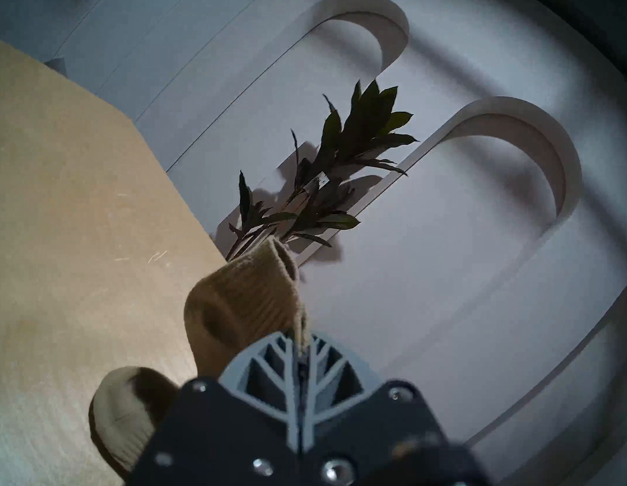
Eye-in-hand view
Query: depth of the surface at [184, 23]
(in feet) Just the number.
Result: 5.6
Query: How far is the surface at [297, 136] from where the picture was taken? (in feet) Just the number.
Result: 6.1
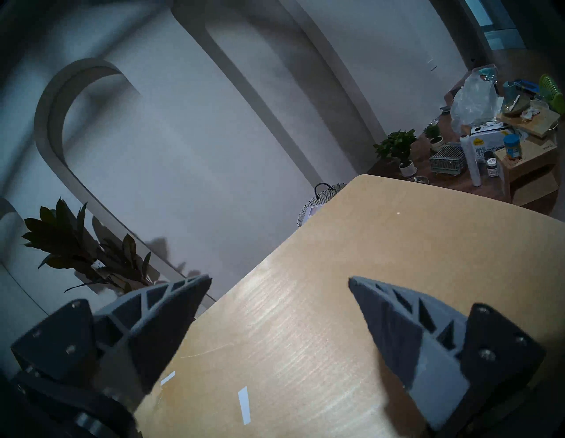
Query: depth of the surface at [265, 318]
(in feet) Just the number.
Result: 1.0
Query: How far is the surface at [280, 102] from where the picture was taken? (in feet) Just the number.
Result: 5.4
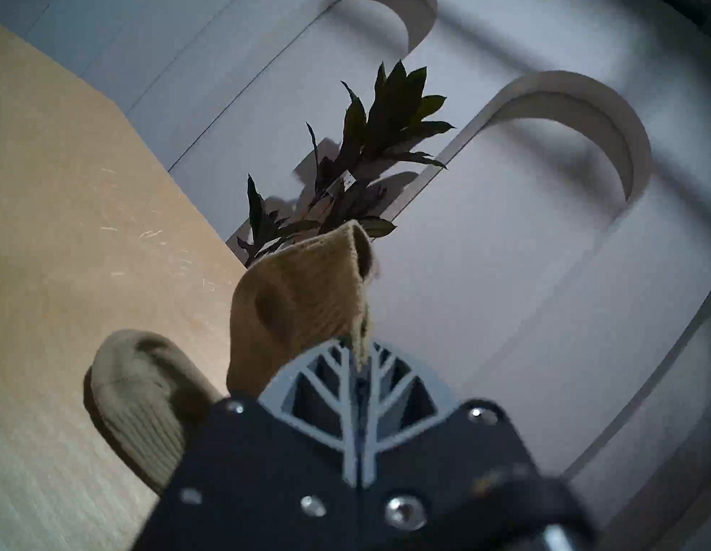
Query: depth of the surface at [332, 42]
(in feet) Just the number.
Result: 6.3
Query: How far is the surface at [425, 358] from where the picture was taken? (in feet) Just the number.
Result: 5.4
